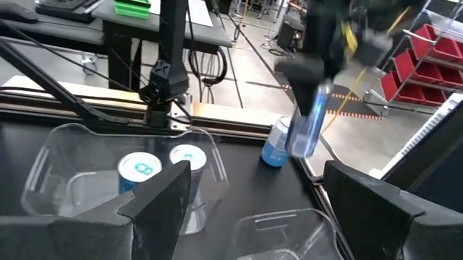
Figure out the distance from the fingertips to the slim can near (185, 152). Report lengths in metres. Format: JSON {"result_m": 0.256}
